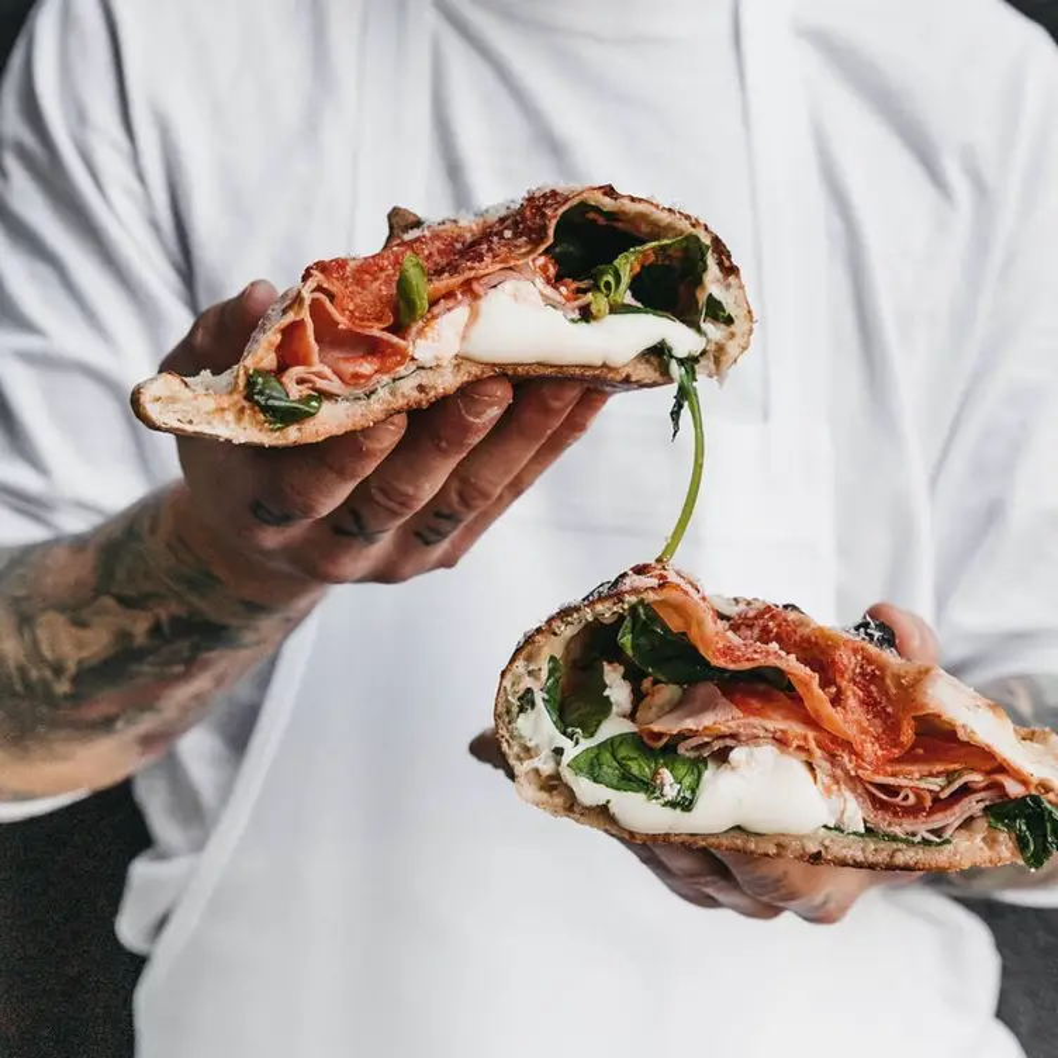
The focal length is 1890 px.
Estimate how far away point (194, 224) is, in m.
0.808
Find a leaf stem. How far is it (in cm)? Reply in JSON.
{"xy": [697, 466], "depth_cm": 64.7}
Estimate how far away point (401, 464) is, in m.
0.585
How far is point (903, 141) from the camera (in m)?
0.850
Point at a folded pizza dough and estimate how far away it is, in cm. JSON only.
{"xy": [474, 317], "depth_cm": 58.0}
